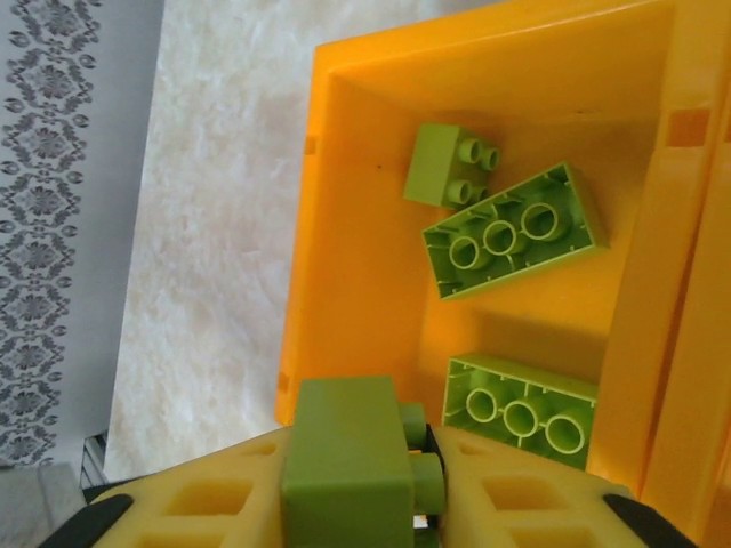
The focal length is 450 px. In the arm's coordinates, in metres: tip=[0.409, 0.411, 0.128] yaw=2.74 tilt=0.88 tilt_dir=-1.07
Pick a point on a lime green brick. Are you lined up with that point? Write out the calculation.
Lime green brick: pixel (348, 457)
Going straight down, the gripper lands at: (547, 384)
Error right in the picture ~ 0.013 m (as if seen from straight overhead; perspective puts the point's pixel left of the landing spot)
Error up in the picture ~ 0.005 m (as if seen from straight overhead; perspective puts the point's pixel below the landing spot)
Picture right, in the arm's axes = (cos(yaw), sin(yaw)) = (cos(2.74), sin(2.74)) = (-0.920, 0.391)
Picture up, in the arm's axes = (-sin(yaw), cos(yaw)) = (-0.391, -0.920)
Move = error right * picture right + error up * picture up = 0.013 * (-0.920, 0.391) + 0.005 * (-0.391, -0.920) = (-0.014, 0.000) m
New position = tip + move = (0.409, 0.411) + (-0.014, 0.000) = (0.395, 0.411) m
Distance to move = sqrt((-0.014)**2 + 0.000**2) = 0.014 m
Lined up (within 0.02 m)? 0.014 < 0.02, so yes
